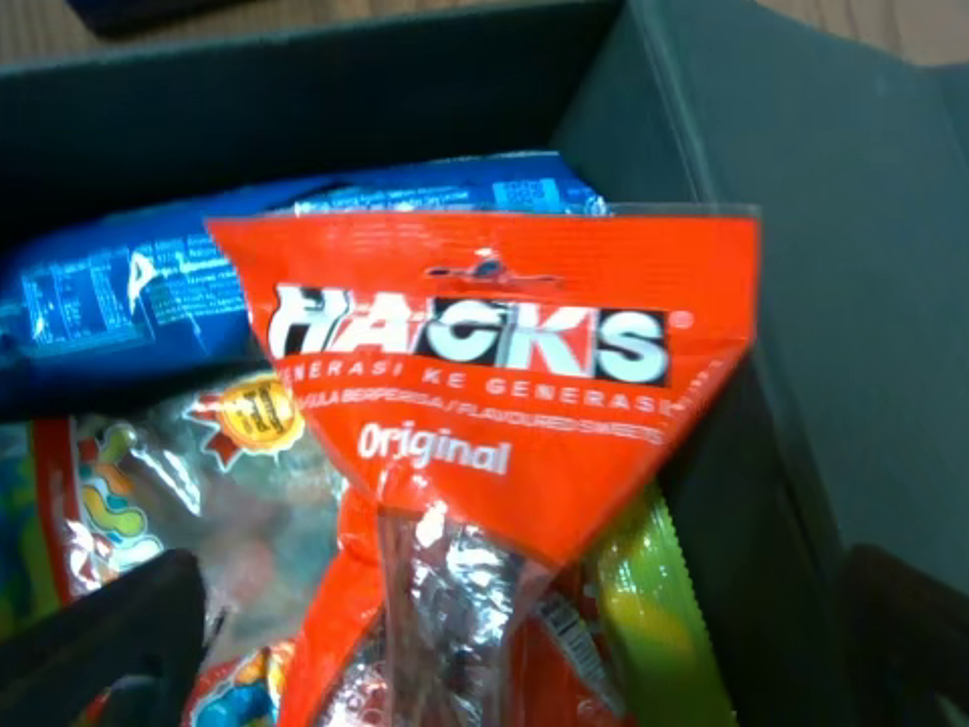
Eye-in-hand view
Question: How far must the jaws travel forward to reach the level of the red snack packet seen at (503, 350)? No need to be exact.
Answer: Approximately 0.06 metres.

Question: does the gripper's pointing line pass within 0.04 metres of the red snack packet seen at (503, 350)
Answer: Yes.

